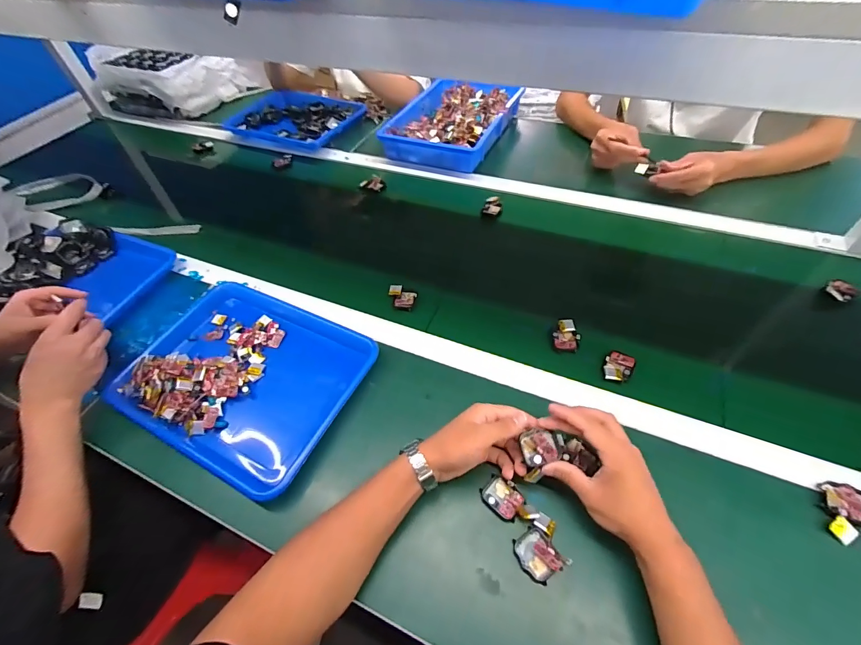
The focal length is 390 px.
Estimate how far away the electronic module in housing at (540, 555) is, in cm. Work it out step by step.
Edges: (521, 534), (554, 574)
Physical size: about 5.5 cm
Size in pixels = sqrt((554 - 521)^2 + (574 - 534)^2) = 52 px
Depth = focal length * physical size / size in pixels = 390 * 5.5 / 52 = 41.2 cm
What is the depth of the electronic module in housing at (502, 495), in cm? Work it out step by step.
Edges: (487, 484), (519, 512)
Physical size: about 4.9 cm
Size in pixels = sqrt((519 - 487)^2 + (512 - 484)^2) = 43 px
Depth = focal length * physical size / size in pixels = 390 * 4.9 / 43 = 44.4 cm
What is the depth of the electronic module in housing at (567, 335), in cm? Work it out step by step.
Edges: (566, 318), (566, 351)
Physical size: about 4.9 cm
Size in pixels = 351 - 318 = 33 px
Depth = focal length * physical size / size in pixels = 390 * 4.9 / 33 = 57.9 cm
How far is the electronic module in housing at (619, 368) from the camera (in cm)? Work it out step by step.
Edges: (602, 366), (635, 366)
Physical size: about 4.6 cm
Size in pixels = 635 - 602 = 33 px
Depth = focal length * physical size / size in pixels = 390 * 4.6 / 33 = 54.4 cm
